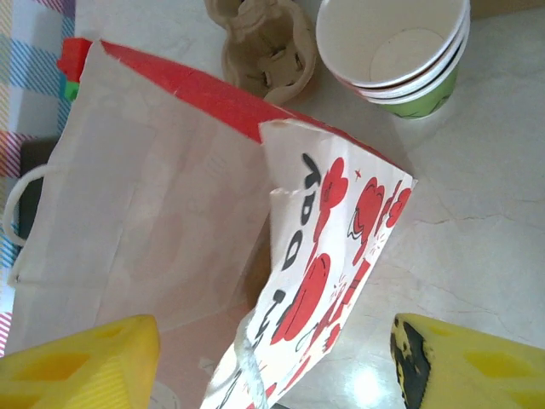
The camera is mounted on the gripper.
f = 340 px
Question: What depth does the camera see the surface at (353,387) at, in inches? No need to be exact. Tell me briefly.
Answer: The camera sees the surface at (353,387) at a depth of 14 inches.

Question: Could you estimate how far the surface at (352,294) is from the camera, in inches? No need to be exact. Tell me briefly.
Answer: The depth of the surface at (352,294) is 12 inches.

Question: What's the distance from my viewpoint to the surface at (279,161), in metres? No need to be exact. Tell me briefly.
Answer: Measured from the camera, the surface at (279,161) is 0.11 metres away.

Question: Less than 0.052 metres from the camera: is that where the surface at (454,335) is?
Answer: Nope.

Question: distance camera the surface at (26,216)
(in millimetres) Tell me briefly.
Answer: Seen from the camera, the surface at (26,216) lies at a depth of 608 millimetres.

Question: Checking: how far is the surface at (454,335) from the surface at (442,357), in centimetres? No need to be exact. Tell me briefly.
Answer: The distance of the surface at (454,335) from the surface at (442,357) is about 1 centimetre.

